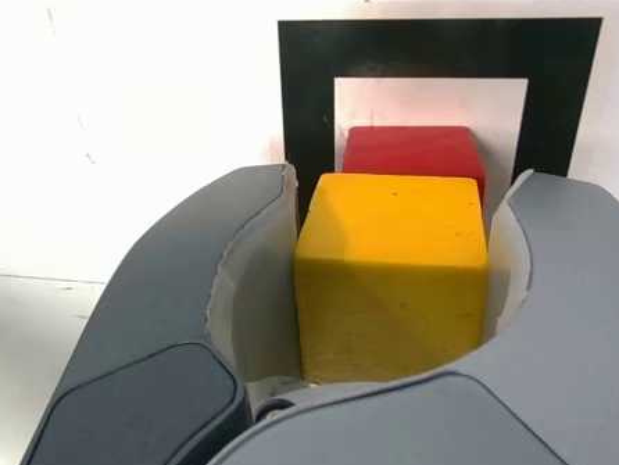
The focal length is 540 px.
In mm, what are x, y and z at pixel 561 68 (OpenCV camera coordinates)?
(78, -51, 168)

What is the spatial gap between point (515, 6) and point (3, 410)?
0.316m

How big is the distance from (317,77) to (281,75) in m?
0.012

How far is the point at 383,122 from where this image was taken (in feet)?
0.604

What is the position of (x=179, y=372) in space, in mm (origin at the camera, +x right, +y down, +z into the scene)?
(-17, 18, 71)

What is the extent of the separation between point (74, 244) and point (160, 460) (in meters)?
0.189

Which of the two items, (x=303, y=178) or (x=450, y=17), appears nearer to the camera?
(x=450, y=17)

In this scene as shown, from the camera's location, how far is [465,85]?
0.571 ft

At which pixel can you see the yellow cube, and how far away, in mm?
(390, 275), 111 mm

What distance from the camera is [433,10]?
164mm

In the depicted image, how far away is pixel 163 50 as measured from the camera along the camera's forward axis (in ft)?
0.594

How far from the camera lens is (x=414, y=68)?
0.174 meters

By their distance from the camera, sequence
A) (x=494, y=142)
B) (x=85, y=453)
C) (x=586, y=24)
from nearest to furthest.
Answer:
(x=85, y=453) → (x=586, y=24) → (x=494, y=142)

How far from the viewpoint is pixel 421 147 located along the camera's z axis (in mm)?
167

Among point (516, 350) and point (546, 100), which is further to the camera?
point (546, 100)

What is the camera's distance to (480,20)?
0.164 metres

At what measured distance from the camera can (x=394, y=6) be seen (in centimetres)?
16.5

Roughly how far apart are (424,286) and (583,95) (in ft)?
0.337
